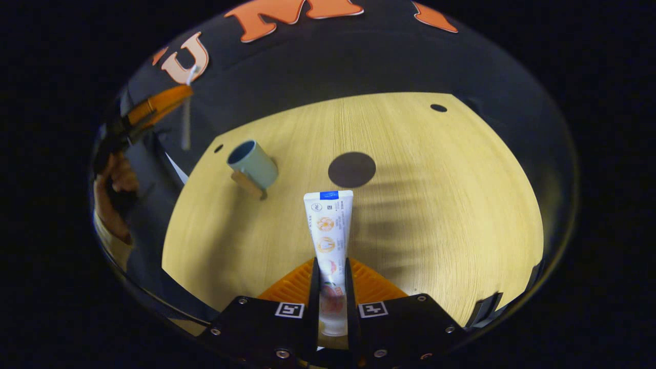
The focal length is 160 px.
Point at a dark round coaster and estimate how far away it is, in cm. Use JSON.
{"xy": [352, 169], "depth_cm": 30.1}
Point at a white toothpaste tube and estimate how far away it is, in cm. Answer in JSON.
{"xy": [329, 225], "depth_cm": 11.4}
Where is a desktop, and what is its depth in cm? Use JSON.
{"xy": [435, 205], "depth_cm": 21.8}
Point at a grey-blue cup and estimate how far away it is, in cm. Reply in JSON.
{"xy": [253, 163], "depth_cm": 27.2}
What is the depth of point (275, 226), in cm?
26.7
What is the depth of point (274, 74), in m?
0.41
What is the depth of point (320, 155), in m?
0.35
